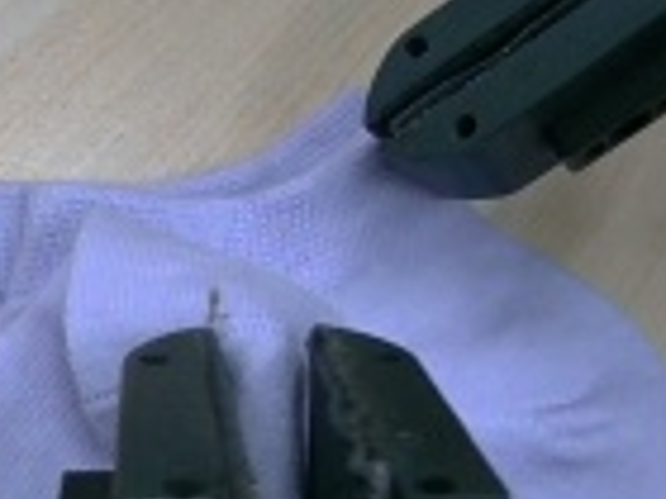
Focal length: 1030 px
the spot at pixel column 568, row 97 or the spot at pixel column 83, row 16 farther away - The spot at pixel column 83, row 16
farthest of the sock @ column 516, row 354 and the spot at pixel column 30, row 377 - The sock @ column 516, row 354
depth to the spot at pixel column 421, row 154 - 14 cm
